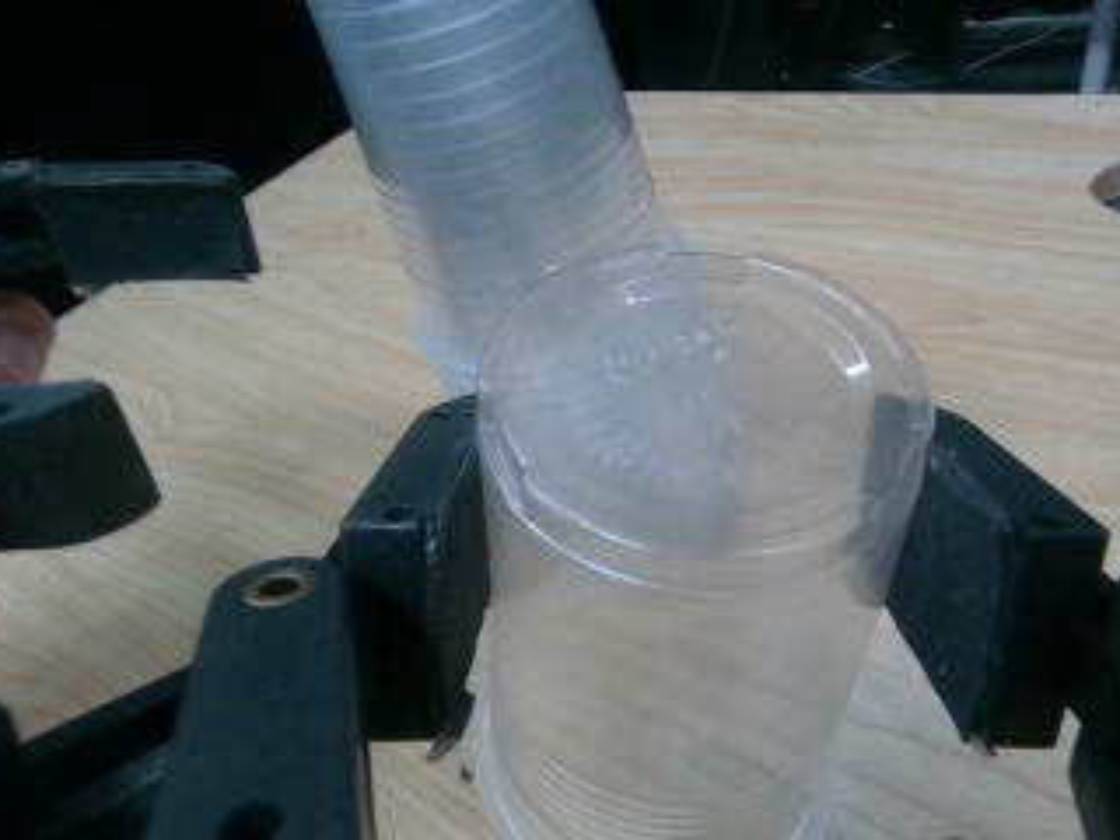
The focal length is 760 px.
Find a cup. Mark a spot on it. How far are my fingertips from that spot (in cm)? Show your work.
Where the fingertips would meet: at (667, 477), depth ≈ 11.2 cm
Cup: at (708, 414), depth ≈ 8.5 cm
Forward = object depth - fingertip depth = 8.5 - 11.2 = -2.7 cm
Right of the fingertips ≈ 0.2 cm
Down from the fingertips ≈ -0.9 cm
Straight-line distance = √(forward² + right² + down²) = √((-2.7)² + 0.2² + (-0.9)²) = 2.9 cm
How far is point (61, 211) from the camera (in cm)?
15.3
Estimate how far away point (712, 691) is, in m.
0.084
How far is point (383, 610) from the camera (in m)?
0.074
